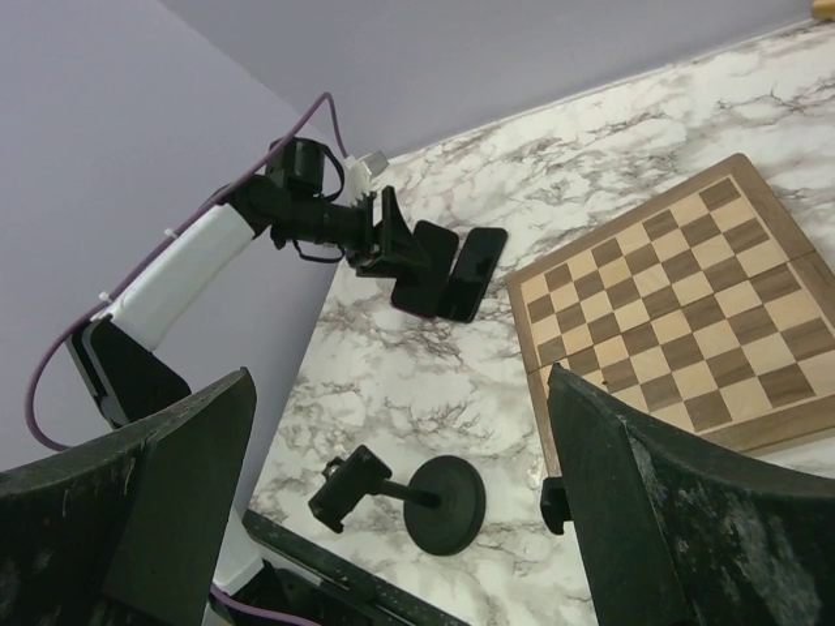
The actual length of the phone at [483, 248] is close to 14.5 centimeters.
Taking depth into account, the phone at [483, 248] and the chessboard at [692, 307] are 31.5 centimeters apart.
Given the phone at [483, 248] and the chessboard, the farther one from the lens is the phone.
